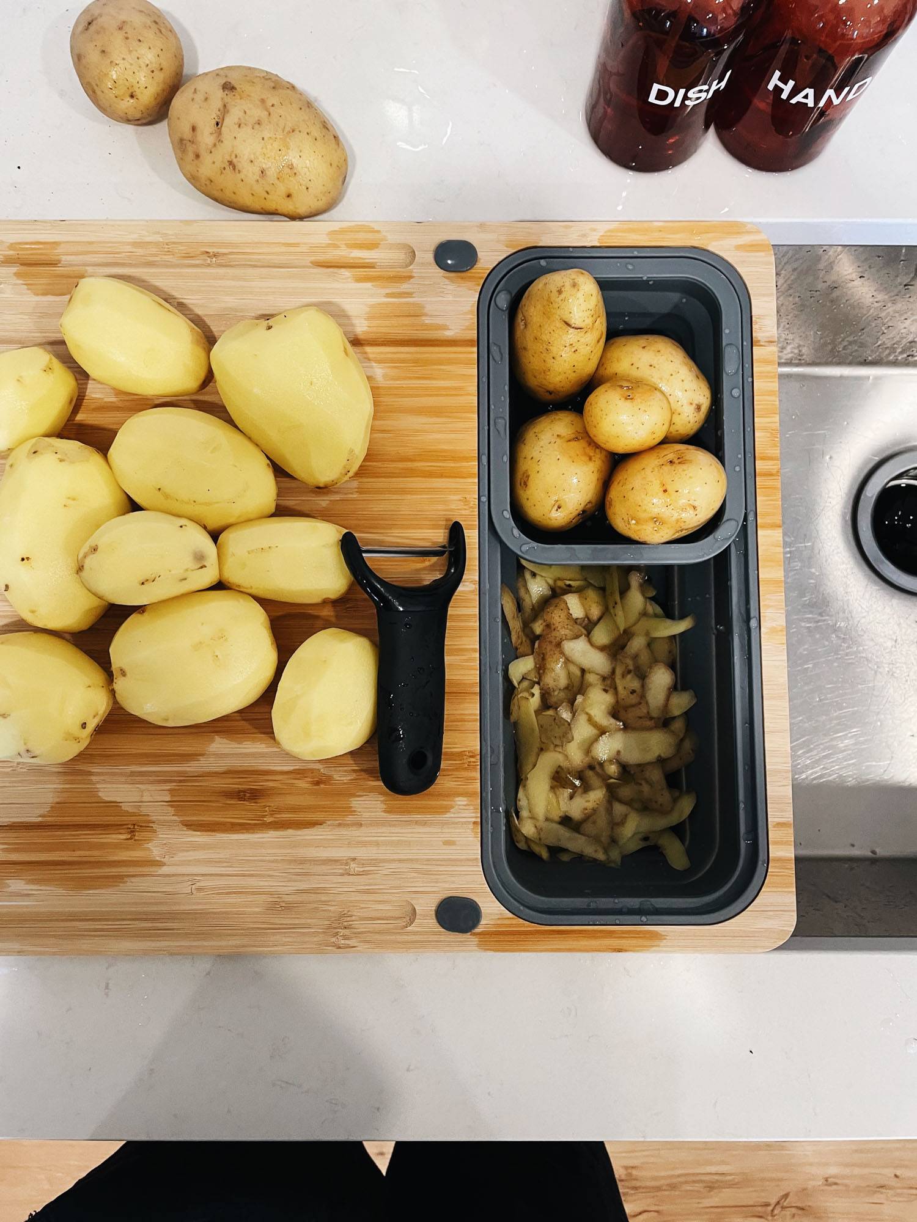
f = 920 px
1. Estimate the potato with brown skin @ (257, 143)'s real width, not how big it looks in the image. [cm]
The true width of the potato with brown skin @ (257, 143) is 7.3cm.
2. How long is the potato peel scrap @ (595, 715) in actual size, in cm?
The object referred to as the potato peel scrap @ (595, 715) is roughly 18.2cm long.
3. 20cm of clearance, enough for the potato peel scrap @ (595, 715)?
Yep
4. Looking at this photo, what's the depth of the potato peel scrap @ (595, 715), in cm?
The range from the camera to the potato peel scrap @ (595, 715) is 55.7cm.
5. From end to end, how long is the vegetable peeler @ (409, 661), in cm?
In the real world, the longest dimension of the vegetable peeler @ (409, 661) is about 12.5cm.
6. What distance is the potato with brown skin @ (257, 143) from the camera at, in cm?
Along the camera's viewing axis, the potato with brown skin @ (257, 143) is 48.5cm out.
